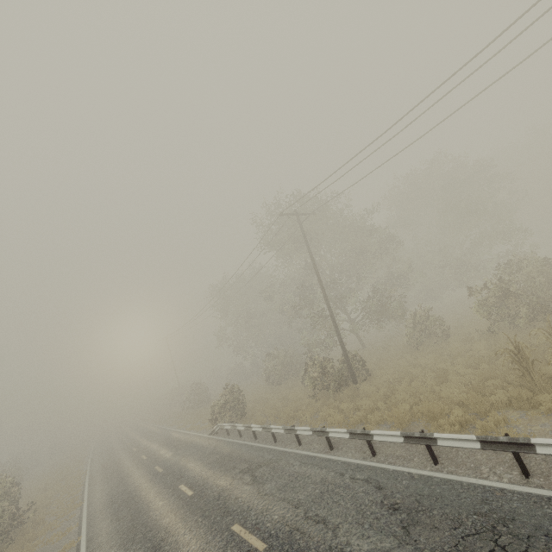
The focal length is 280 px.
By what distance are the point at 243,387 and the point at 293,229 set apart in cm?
2087

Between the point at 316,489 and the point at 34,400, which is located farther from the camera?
the point at 34,400

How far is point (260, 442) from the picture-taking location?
14.1 meters

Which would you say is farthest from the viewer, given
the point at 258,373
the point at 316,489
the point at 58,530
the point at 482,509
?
the point at 258,373

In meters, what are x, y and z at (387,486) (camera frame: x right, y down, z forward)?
(2.80, 5.26, 6.91)

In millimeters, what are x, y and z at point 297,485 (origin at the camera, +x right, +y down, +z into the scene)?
(679, 6459, 8523)

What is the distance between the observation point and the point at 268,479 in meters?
9.63

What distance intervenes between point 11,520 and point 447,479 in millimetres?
21052

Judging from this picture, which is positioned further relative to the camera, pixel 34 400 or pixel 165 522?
pixel 34 400

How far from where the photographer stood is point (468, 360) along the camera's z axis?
12.7 metres

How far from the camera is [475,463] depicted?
6.75 meters

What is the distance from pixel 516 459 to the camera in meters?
5.81

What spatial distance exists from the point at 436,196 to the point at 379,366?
21.0m

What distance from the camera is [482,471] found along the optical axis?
21.0ft

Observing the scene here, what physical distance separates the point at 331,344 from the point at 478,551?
1852cm

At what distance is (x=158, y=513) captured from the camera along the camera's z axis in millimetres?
10445

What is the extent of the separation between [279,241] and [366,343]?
47.1ft

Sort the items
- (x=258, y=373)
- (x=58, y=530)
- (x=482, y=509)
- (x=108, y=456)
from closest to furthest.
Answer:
(x=482, y=509), (x=58, y=530), (x=108, y=456), (x=258, y=373)

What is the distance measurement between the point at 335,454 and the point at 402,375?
242 inches

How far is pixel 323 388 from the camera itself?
17.5 m
